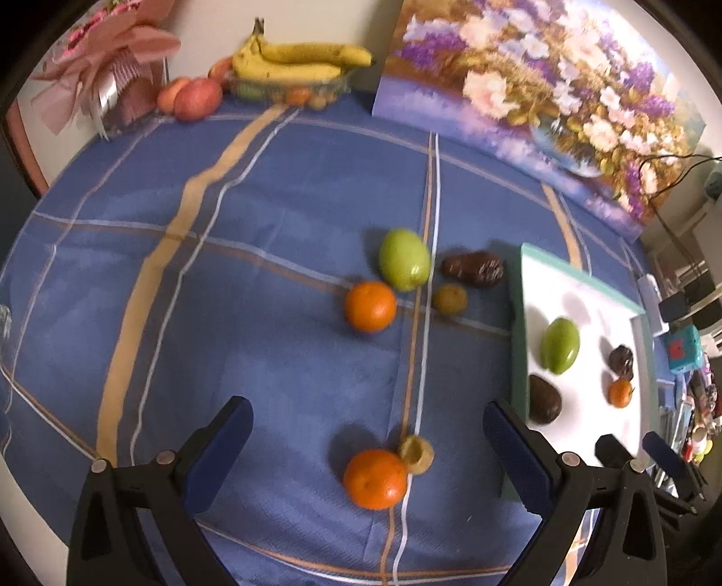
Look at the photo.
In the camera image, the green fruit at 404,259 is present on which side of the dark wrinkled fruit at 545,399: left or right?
left
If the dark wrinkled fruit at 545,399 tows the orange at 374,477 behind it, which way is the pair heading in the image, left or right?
right
